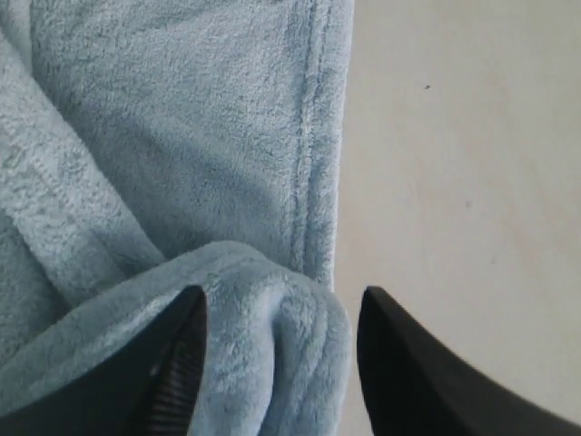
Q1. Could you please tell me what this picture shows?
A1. The picture shows a light blue, towel-like cloth, partly folded on a pale surface, with two dark gripper fingers at the bottom of the view.

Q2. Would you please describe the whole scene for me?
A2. A soft, light blue cloth with a fuzzy texture covers the left side of the view, with folds and a hemmed edge visible. Two dark, blurry gripper fingers reach in from the bottom, on either side of a raised fold of the cloth. The right side is a plain, pale beige surface with faint markings.

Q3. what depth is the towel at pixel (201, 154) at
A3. 22.8 cm.

